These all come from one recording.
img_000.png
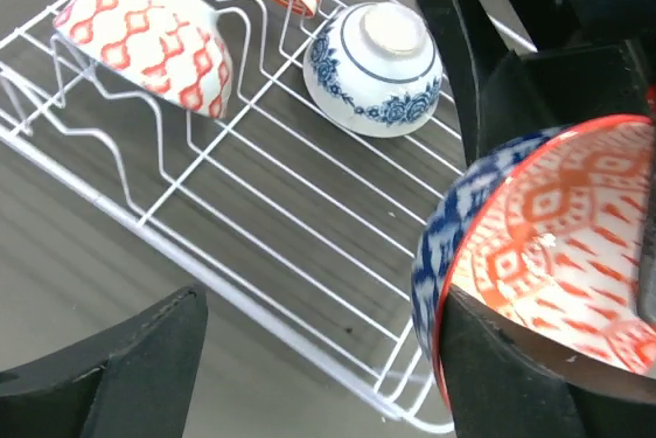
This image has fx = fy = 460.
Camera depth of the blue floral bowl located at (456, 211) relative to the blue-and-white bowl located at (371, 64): closer.
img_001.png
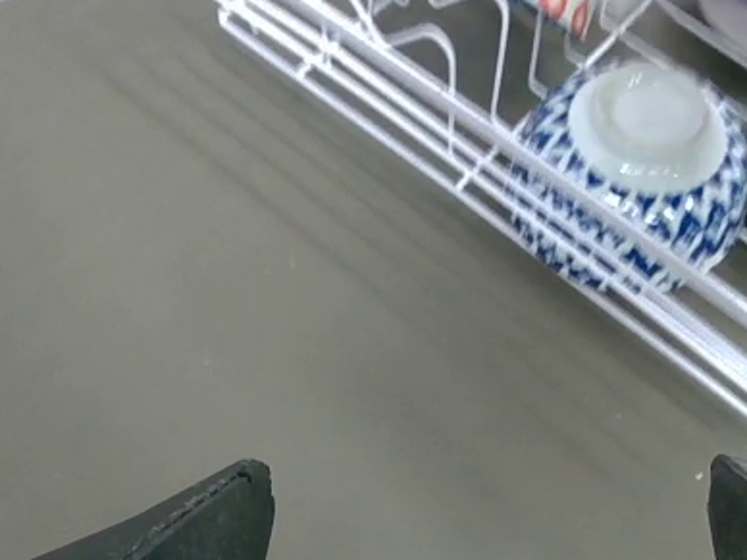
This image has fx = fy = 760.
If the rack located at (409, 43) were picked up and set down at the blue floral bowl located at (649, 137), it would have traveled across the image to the right.
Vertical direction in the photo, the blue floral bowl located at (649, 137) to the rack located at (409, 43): up.
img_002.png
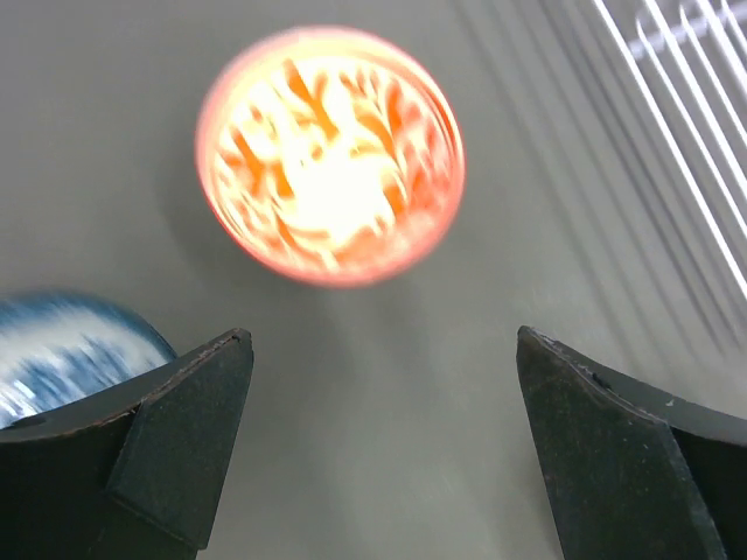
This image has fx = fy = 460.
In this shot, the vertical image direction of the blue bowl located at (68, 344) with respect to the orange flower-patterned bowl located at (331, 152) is down.
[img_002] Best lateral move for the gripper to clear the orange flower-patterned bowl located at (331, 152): right.
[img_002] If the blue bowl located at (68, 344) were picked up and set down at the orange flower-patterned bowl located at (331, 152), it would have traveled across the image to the right.
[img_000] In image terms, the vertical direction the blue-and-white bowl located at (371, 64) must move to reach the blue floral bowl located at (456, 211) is down.
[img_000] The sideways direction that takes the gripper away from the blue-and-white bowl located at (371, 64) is left.
